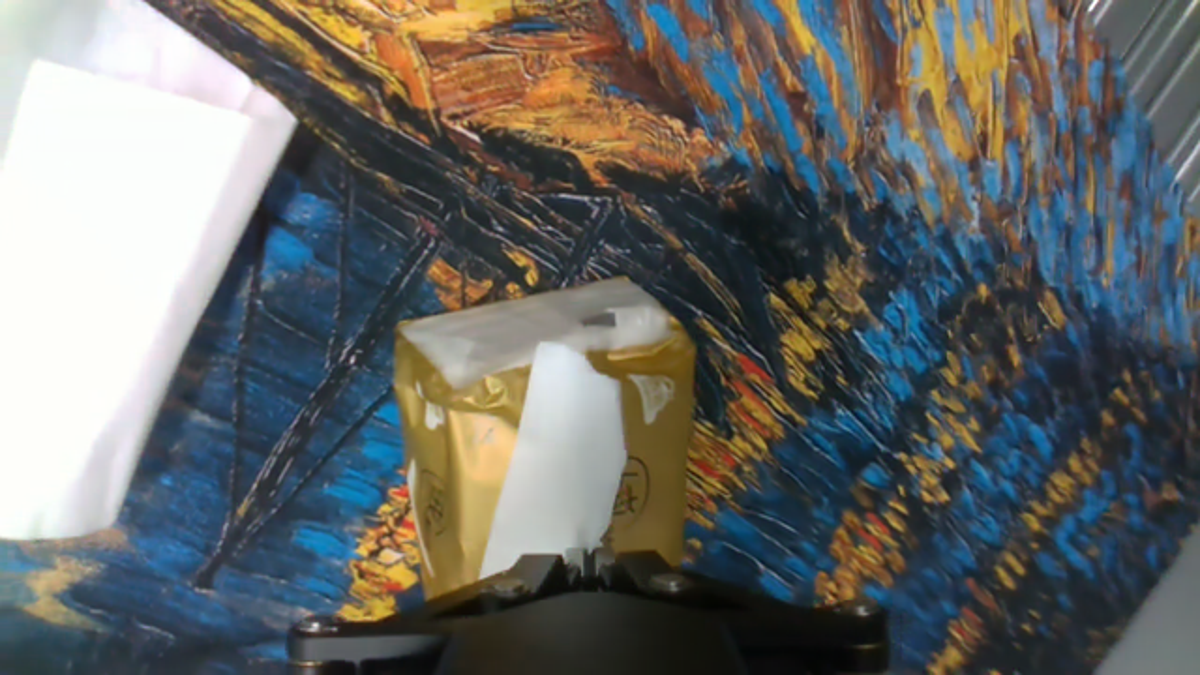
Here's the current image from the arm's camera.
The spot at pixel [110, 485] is 0.017 meters above the work surface.
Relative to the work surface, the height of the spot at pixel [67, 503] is 0.018 meters.
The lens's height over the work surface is 0.262 meters.
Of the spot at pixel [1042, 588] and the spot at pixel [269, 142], the spot at pixel [1042, 588] is lower.
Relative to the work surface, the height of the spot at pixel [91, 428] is 0.018 meters.
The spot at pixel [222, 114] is 0.018 meters above the work surface.
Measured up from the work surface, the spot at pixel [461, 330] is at 0.018 meters.
